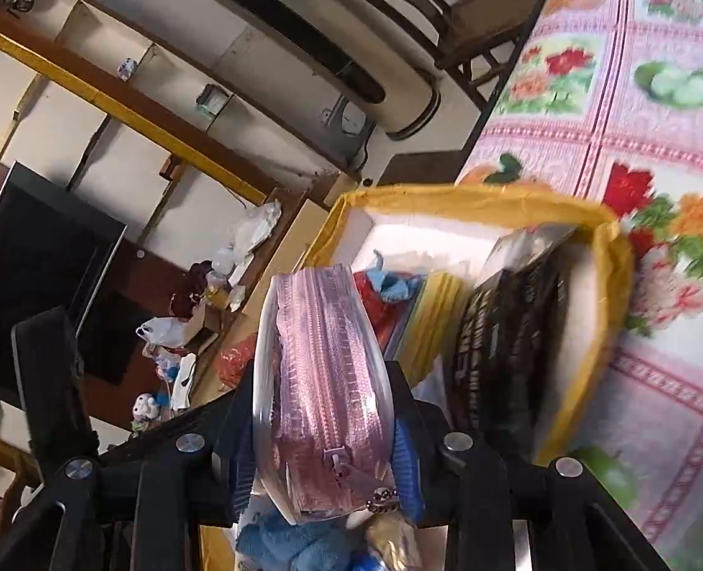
Input: Please report the distance between the lens and the spot at (387, 99). Report lengths in meters. Just the number.
Output: 1.74
Input: From this vantage point, how far off is the spot at (193, 308)? Report lengths in meters. Just the number.
Output: 1.81
Input: Depth to the spot at (573, 20), please. Report lengths in meters. Just the number.
Output: 0.23
Input: i need the depth for the spot at (416, 244)
Report lengths in meters. Just the number.
Output: 0.28
